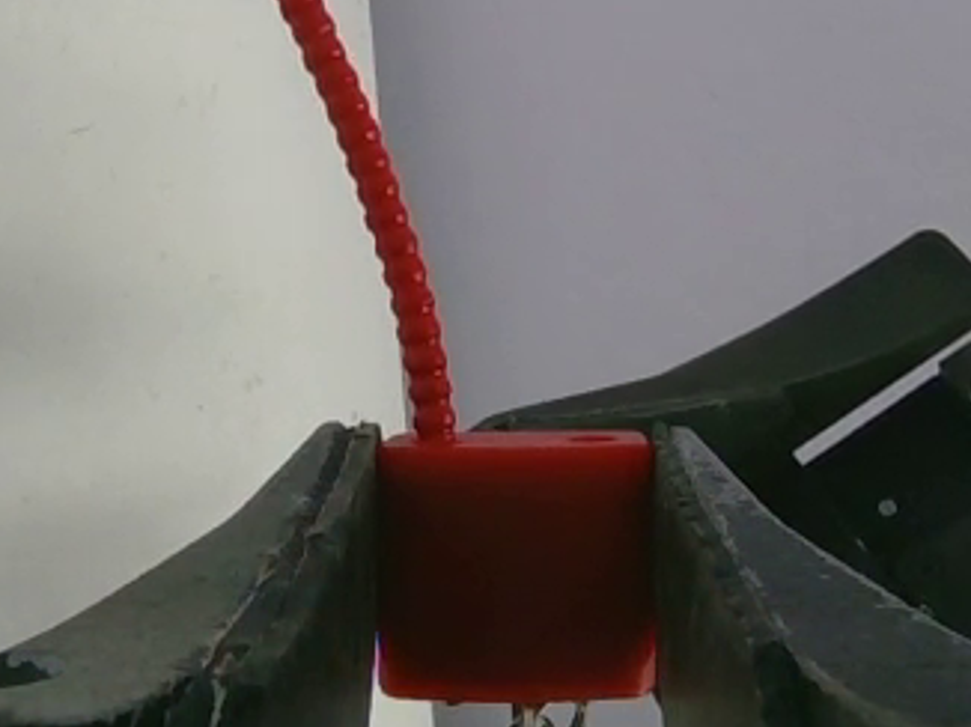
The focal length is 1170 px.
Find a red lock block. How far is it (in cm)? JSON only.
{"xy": [513, 534], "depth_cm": 14.0}
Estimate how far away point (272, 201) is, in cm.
50.3
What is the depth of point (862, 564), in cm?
21.9
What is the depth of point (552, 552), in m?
0.140
